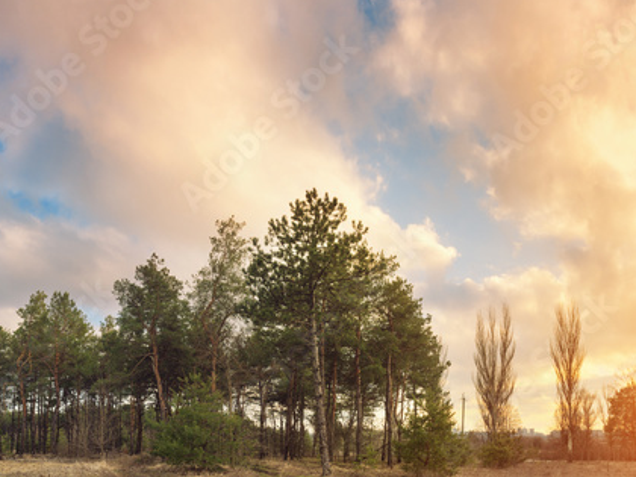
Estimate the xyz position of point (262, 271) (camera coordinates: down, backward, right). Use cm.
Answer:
(171, -2517, -282)

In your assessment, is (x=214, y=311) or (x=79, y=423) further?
(x=79, y=423)

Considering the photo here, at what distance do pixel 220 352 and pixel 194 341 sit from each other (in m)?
1.67

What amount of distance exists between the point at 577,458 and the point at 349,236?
3303 cm

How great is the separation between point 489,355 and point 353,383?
12.7m

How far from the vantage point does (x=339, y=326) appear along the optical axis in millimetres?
29117

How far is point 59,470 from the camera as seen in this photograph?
20.2 meters

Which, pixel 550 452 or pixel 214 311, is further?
pixel 550 452

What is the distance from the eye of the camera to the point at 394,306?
32.4 m

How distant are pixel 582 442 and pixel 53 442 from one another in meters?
43.2

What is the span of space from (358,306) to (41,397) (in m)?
28.5

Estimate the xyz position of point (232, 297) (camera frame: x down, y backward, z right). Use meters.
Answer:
(3.46, -29.76, -5.02)

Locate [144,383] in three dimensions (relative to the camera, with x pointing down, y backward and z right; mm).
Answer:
(9313, -31543, -11042)

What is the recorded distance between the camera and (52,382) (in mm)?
36105

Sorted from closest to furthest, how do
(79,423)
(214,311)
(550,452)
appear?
(214,311) < (79,423) < (550,452)

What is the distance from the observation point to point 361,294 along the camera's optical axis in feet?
93.2

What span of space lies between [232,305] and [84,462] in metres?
11.8

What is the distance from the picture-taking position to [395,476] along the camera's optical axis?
2338 centimetres

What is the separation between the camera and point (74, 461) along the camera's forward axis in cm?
2673

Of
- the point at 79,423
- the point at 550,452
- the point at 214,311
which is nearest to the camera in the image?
the point at 214,311

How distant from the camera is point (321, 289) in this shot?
2482 centimetres

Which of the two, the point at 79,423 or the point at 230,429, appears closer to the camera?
the point at 230,429

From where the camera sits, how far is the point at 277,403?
3848cm
